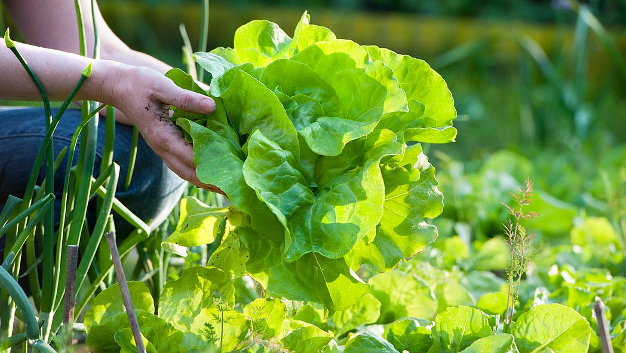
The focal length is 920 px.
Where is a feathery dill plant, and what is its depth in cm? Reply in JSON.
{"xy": [518, 243], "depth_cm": 128.5}
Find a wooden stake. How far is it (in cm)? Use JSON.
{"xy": [69, 290], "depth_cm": 118.7}
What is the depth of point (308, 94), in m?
1.208
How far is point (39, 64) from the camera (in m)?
1.209
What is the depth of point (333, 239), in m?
1.130
